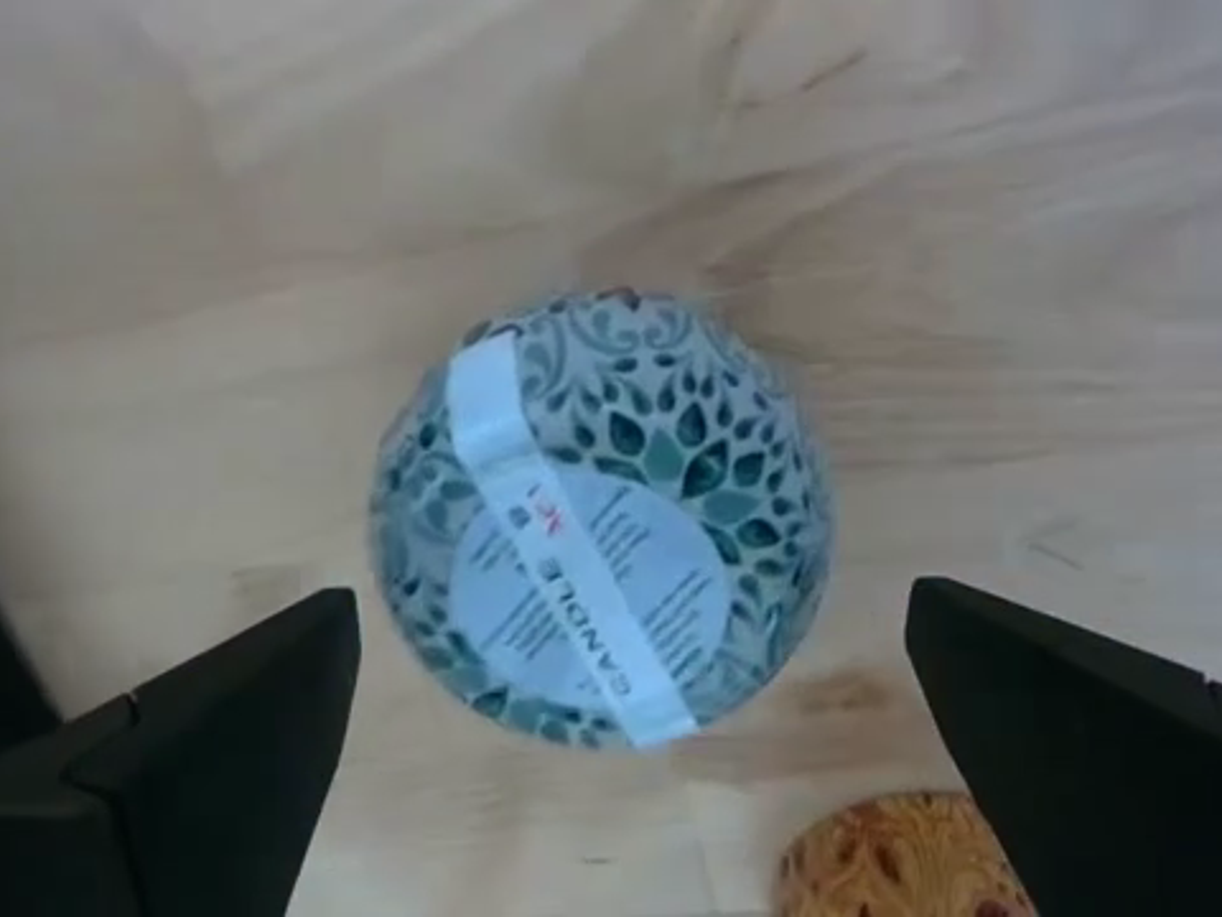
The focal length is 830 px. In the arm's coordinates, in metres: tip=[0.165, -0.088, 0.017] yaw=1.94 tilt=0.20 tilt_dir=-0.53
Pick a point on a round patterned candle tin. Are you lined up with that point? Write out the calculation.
Round patterned candle tin: at (599, 500)
Going straight down, the gripper lands at: (627, 609)
Offset right in the image ~ -0.004 m
Offset up in the image ~ 0.019 m
Image right, in the arm's axes = (cos(yaw), sin(yaw)) = (cos(1.94), sin(1.94)) = (-0.361, 0.933)
Image up, in the arm's axes = (-sin(yaw), cos(yaw)) = (-0.933, -0.361)
Move = offset right * image right + offset up * image up = -0.004 * (-0.361, 0.933) + 0.019 * (-0.933, -0.361) = (-0.016, -0.011) m
Goal = tip + move = (0.165, -0.088) + (-0.016, -0.011) = (0.149, -0.099) m
Length of the move = sqrt((-0.016)**2 + (-0.011)**2) = 0.019 m
Lined up (within 0.02 m)? 0.019 < 0.02, so yes
